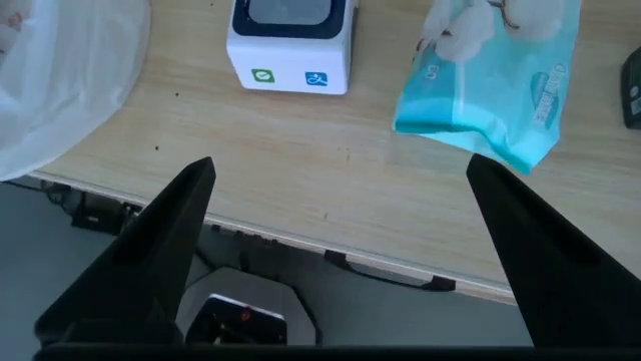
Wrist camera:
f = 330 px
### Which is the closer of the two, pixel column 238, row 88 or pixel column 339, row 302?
pixel column 238, row 88

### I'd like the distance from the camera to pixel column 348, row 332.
1.072 m

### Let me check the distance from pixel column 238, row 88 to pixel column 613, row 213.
0.321 m

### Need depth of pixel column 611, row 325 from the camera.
0.064 m

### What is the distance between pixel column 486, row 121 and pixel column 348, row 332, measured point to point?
1.012 m

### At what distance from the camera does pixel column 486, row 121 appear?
0.215 m

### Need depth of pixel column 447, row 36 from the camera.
0.229 m

